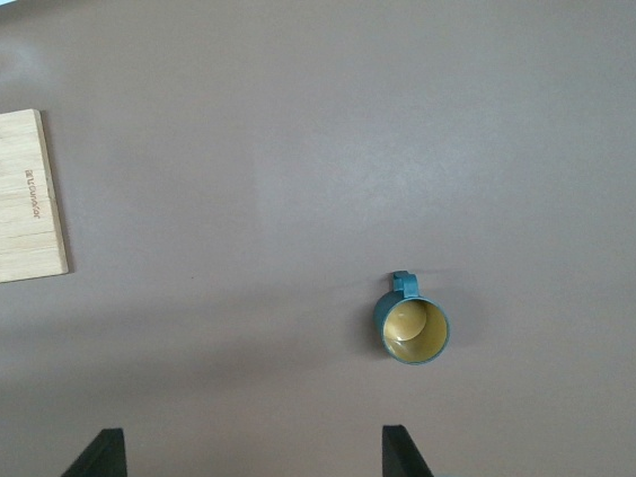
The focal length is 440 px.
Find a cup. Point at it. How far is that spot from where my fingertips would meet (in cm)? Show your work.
Where the fingertips would meet: pixel (255, 431), depth ≈ 16.4 cm
Cup: pixel (411, 321), depth ≈ 60.9 cm
Ahead = object depth − fingertip depth = 60.9 − 16.4 = 44.5 cm
Right of the fingertips ≈ 18.7 cm
Down from the fingertips ≈ 0.9 cm
Total distance = √(ahead² + right² + down²) = √(44.5² + 18.7² + 0.9²) = 48.3 cm
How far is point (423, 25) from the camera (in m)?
0.566
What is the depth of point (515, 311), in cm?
60.0
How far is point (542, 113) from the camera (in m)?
0.567
